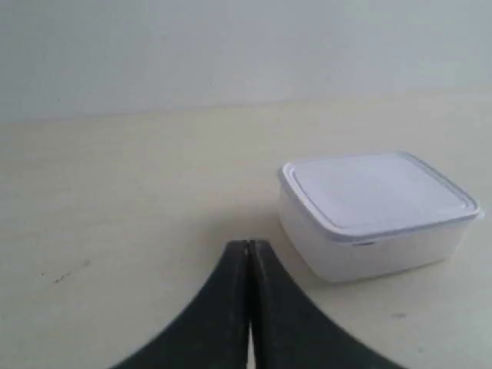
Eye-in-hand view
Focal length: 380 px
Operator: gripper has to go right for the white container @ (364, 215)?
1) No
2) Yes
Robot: 2
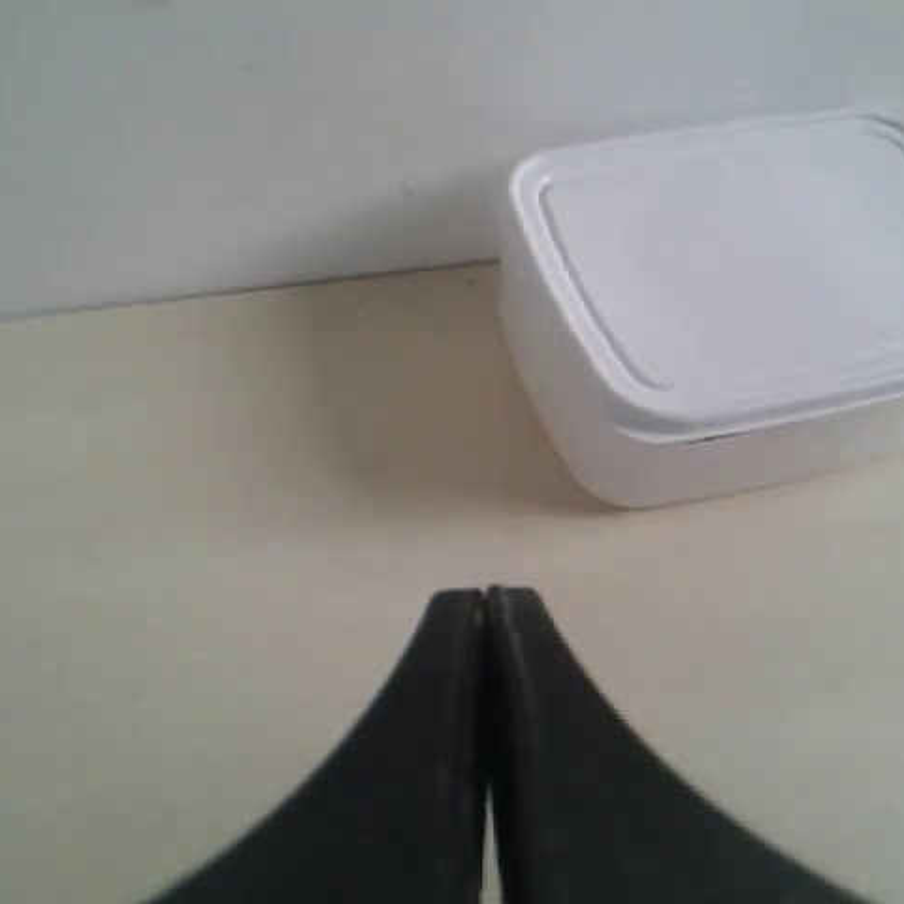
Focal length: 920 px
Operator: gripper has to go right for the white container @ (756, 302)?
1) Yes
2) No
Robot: 1
